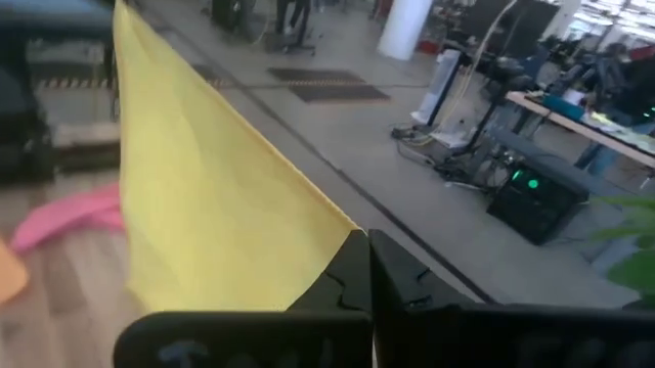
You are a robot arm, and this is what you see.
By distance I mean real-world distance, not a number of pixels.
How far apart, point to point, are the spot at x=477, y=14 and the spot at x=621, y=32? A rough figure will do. 1.4 meters
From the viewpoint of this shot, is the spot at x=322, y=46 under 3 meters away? No
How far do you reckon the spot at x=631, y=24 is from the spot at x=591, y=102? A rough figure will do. 1.0 meters
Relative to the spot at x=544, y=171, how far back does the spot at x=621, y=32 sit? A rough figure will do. 0.6 meters
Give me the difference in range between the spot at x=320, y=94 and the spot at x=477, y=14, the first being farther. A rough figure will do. 1.0 meters
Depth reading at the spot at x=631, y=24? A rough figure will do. 2.9 meters
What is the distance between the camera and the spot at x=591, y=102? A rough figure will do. 2.6 meters
